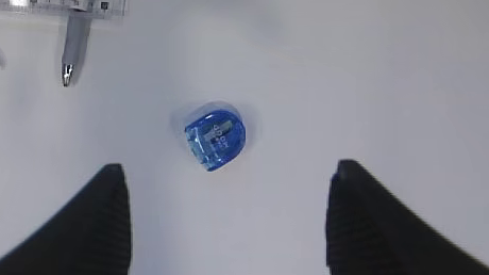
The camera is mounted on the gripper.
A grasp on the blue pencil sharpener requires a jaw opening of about 0.041 metres.
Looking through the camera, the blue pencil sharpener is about 0.363 metres away.
